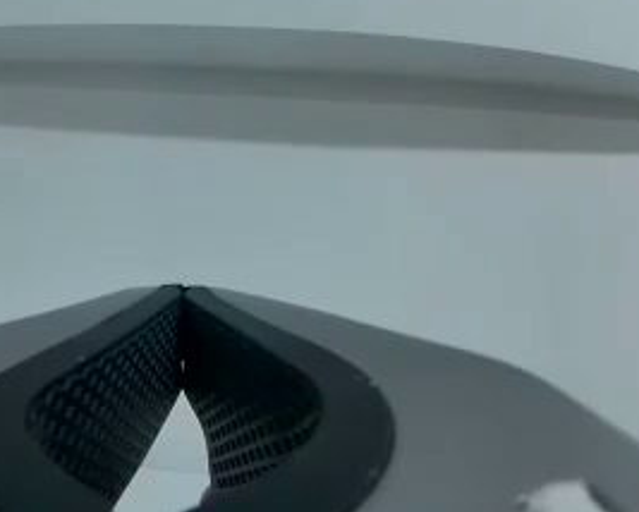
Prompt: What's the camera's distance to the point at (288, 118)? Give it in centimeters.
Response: 64.4 centimeters

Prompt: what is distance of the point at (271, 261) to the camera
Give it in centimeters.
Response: 64.2 centimeters

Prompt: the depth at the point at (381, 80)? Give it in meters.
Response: 0.687 meters

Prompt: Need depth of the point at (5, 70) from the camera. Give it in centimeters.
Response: 48.1 centimeters

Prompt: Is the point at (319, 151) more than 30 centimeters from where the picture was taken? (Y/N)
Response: Y

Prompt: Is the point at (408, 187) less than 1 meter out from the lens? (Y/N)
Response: Y

